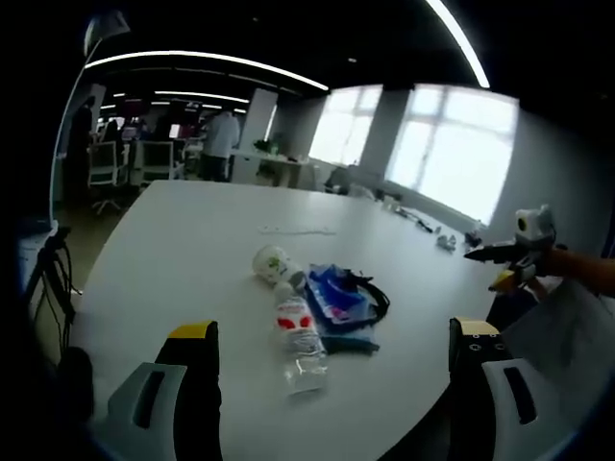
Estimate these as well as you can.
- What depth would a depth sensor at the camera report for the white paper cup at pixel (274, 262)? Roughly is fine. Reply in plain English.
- It's about 0.4 m away.
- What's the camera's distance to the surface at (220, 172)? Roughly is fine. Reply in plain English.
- Its depth is about 2.4 m.
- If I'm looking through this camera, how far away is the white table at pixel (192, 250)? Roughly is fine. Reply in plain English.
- Close to 0.4 m.
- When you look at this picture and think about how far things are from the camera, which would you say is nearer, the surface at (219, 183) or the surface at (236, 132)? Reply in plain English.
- The surface at (219, 183) is closest.
